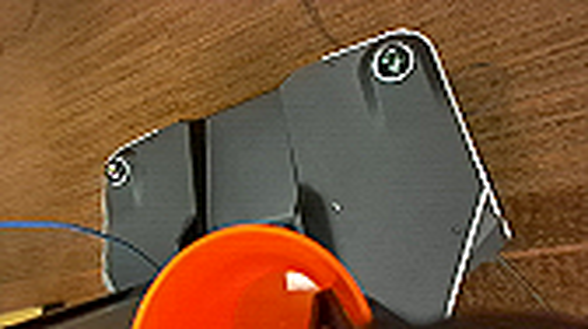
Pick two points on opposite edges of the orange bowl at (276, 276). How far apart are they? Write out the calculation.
Real size ≈ 7.7 cm
Edge pixels: (159, 276), (348, 276)
Apparent size = 348 - 159 = 189 px
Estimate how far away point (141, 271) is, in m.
0.566
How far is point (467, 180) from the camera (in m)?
0.374
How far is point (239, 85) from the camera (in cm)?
69.5
